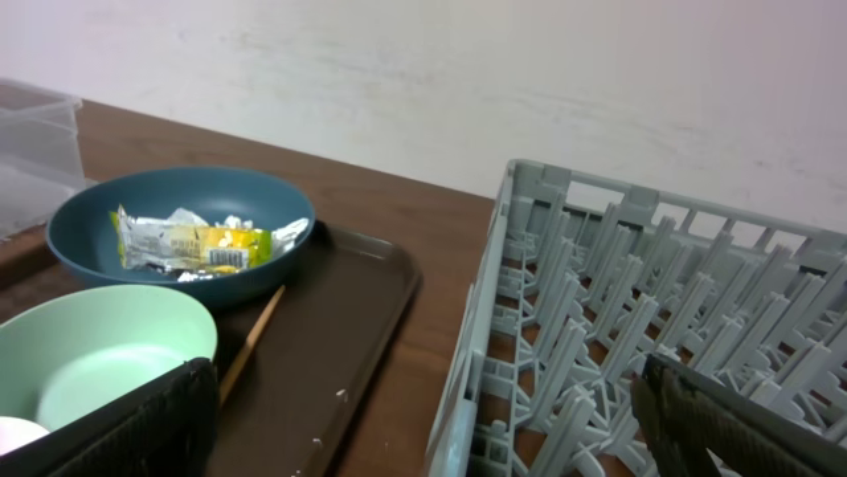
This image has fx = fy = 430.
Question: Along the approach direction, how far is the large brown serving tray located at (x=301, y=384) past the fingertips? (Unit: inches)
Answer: 6.0 inches.

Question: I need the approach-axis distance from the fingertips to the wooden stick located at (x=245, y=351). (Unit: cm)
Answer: 17.2 centimeters.

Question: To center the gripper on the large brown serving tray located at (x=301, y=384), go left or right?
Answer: Left.

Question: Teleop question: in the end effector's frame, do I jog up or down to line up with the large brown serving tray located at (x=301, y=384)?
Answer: Down.

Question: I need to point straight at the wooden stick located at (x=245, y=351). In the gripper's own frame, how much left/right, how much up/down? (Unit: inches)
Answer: 5.0 inches left, then 5.2 inches down.

